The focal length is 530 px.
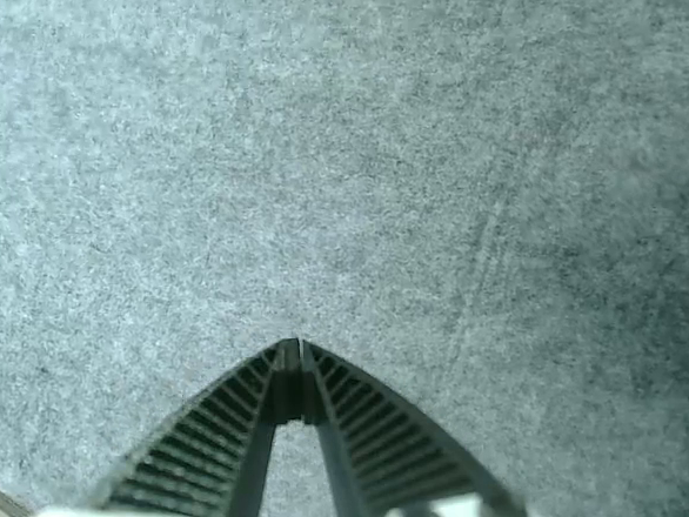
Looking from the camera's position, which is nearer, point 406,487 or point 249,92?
point 406,487

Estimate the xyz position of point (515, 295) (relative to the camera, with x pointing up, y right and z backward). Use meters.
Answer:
(-0.018, 0.082, -0.257)

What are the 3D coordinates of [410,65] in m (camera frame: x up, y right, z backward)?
(0.103, 0.035, -0.284)

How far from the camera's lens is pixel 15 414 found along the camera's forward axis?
1.040 ft

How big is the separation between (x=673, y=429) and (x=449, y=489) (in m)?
0.200

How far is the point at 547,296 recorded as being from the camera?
25.3 cm

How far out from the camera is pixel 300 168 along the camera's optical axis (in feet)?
0.962

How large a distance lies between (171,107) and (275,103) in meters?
0.068

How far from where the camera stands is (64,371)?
1.027 ft

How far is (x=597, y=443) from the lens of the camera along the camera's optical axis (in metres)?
0.239

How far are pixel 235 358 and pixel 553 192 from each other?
184mm

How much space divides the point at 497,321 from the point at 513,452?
6.0cm

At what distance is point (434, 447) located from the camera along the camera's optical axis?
91 millimetres

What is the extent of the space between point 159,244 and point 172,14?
14.3cm

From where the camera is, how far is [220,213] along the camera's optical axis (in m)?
0.302

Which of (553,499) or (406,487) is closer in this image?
(406,487)

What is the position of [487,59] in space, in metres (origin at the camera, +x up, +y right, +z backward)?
(0.102, 0.073, -0.275)

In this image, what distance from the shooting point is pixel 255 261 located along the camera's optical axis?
0.959ft

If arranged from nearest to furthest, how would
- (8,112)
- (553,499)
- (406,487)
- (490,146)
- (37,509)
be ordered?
(406,487) < (553,499) < (490,146) < (37,509) < (8,112)

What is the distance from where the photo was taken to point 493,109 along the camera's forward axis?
0.270 metres

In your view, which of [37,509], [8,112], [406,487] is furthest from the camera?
[8,112]

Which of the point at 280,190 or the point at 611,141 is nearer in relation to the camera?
the point at 611,141

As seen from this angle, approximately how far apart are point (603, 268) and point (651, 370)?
0.049m
